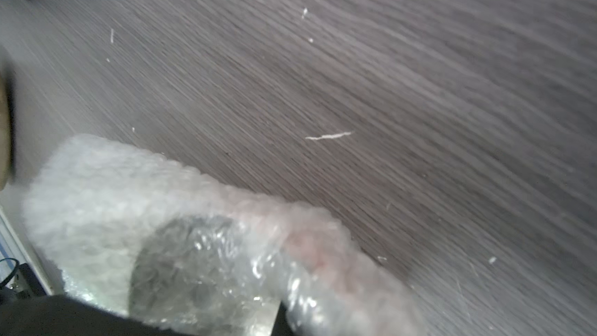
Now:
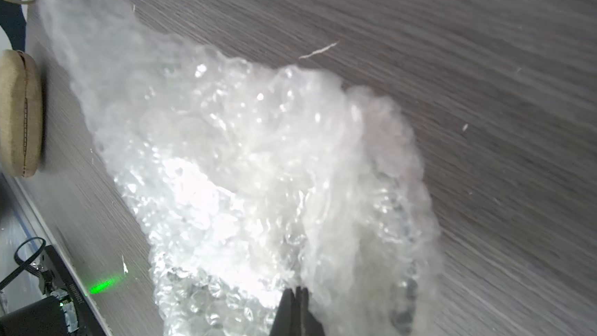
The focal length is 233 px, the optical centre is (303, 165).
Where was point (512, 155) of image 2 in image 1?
[543, 303]
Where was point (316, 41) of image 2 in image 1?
[327, 124]
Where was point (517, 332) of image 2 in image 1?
out of view
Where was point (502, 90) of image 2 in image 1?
[541, 233]
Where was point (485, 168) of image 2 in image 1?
[510, 308]
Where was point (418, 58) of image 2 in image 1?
[445, 173]
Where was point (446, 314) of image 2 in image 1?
out of view
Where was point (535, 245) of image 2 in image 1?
out of view
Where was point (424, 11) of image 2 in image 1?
[458, 122]
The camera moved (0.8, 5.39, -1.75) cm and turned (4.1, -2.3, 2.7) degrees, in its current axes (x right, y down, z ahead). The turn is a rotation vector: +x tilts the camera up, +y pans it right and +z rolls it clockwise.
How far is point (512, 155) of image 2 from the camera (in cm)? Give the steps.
Same point in image 1: (543, 303)
Lens distortion: small, but non-square pixels can throw off triangulation
Depth by eye: about 9.8 cm
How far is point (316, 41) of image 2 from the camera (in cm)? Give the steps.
Same point in image 1: (327, 124)
Lens distortion: small, but non-square pixels can throw off triangulation
Depth by eye: about 13.0 cm
